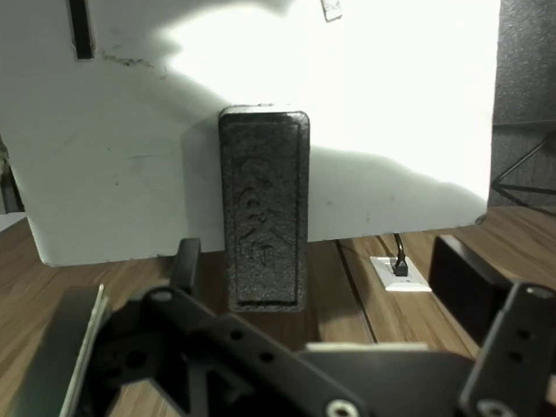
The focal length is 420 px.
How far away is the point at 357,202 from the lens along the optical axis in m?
0.273

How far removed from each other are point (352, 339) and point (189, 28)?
1.807 ft

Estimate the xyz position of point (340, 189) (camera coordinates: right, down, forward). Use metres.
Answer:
(0.039, -0.012, 0.271)

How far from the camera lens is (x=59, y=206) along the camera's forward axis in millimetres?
280

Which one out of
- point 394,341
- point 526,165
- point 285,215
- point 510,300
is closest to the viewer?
point 510,300

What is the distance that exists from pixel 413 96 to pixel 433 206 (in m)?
0.069

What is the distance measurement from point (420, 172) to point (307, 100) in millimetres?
82

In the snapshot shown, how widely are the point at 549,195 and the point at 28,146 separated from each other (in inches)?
53.65

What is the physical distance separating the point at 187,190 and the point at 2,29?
0.146 metres

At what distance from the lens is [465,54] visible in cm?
24.4

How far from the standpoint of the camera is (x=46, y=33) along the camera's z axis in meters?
0.242

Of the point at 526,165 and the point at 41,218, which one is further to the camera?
the point at 526,165

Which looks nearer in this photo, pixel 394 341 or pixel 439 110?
pixel 439 110

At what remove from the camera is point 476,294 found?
137mm

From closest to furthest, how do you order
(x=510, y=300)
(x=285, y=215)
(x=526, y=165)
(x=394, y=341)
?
(x=510, y=300) → (x=285, y=215) → (x=394, y=341) → (x=526, y=165)

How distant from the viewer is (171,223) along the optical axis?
28.0 centimetres

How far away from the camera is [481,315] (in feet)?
0.438

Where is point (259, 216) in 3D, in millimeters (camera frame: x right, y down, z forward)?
(-11, 5, 239)

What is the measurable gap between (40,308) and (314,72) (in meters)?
0.724

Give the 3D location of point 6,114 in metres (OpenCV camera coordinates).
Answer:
(-0.175, -0.060, 0.260)

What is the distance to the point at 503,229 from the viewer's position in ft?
3.647

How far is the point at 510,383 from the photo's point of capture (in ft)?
0.260

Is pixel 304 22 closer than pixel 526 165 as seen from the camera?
Yes
